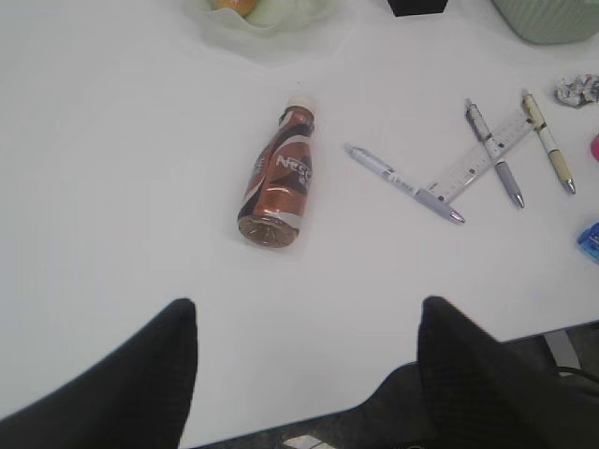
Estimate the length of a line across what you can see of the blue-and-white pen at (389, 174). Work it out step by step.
True size ≈ 14.8 cm
Opposite edges: (346, 145), (463, 223)
Size in pixels = √((463 − 346)² + (223 − 145)²) = 141 px
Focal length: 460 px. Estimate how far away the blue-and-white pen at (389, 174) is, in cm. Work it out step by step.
Distance from the camera = focal length × true size / size in pixels = 460 × 14.8 / 141 = 48.3 cm
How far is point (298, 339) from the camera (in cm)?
40.7
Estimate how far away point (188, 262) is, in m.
0.43
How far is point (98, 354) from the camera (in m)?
0.39
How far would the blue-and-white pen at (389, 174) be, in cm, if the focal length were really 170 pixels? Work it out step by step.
Distance from the camera = focal length × true size / size in pixels = 170 × 14.8 / 141 = 17.8 cm
